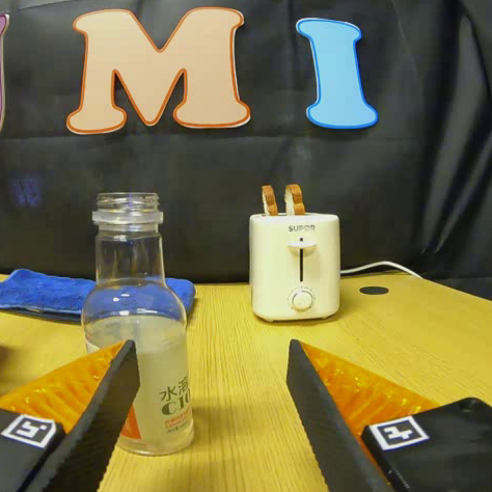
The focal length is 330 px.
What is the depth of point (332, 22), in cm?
63.8
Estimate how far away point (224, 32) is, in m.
0.62
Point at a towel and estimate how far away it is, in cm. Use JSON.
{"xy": [37, 295], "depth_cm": 44.9}
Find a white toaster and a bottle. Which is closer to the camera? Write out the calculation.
White toaster: pixel (291, 238), depth: about 43.5 cm
Bottle: pixel (134, 310), depth: about 16.4 cm
Compare the depths: 16.4 < 43.5
Answer: bottle
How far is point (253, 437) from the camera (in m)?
0.19
